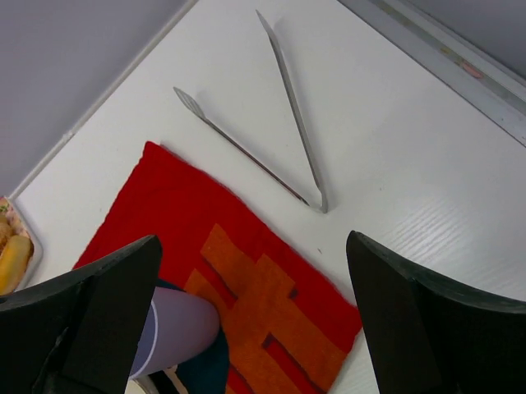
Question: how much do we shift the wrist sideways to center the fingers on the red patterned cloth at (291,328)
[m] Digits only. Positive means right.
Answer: 0.031

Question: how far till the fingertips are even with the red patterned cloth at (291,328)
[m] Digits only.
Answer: 0.022

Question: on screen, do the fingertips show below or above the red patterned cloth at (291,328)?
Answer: above

